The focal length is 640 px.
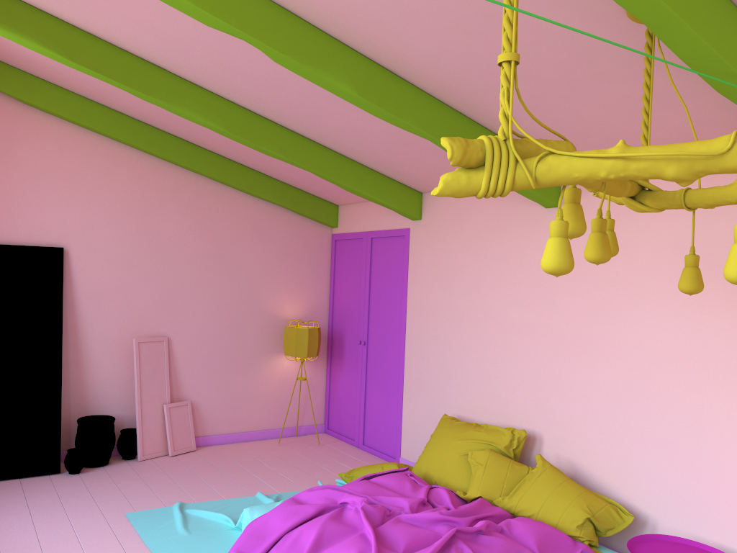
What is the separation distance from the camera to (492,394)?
574 cm

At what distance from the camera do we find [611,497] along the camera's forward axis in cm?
469

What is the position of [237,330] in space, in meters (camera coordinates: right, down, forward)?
(-1.55, 0.55, 7.59)

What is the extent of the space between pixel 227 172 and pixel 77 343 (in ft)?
8.08

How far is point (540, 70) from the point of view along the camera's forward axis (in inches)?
147

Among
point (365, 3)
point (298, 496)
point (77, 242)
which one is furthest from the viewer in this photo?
point (77, 242)

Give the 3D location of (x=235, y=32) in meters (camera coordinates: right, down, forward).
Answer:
(-0.77, -1.45, 3.69)

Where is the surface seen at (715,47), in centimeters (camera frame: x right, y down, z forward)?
(148, -101, 272)

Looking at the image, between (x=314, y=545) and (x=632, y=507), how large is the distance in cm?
229

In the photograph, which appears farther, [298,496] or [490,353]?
[490,353]

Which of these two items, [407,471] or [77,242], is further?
[77,242]

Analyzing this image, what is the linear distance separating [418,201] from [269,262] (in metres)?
2.15

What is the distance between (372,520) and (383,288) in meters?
3.38

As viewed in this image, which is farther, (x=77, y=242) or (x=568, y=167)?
(x=77, y=242)

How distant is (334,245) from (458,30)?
4.83 meters

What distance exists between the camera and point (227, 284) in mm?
7506

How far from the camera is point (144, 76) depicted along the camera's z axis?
16.8ft

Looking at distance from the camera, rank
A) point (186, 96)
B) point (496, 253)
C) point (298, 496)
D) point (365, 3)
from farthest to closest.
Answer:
point (496, 253), point (186, 96), point (298, 496), point (365, 3)

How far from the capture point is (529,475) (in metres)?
4.84

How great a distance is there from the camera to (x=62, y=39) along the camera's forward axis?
4.80 metres

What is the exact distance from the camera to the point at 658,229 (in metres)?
4.44

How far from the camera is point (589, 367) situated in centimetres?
489

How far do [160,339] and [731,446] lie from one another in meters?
5.50
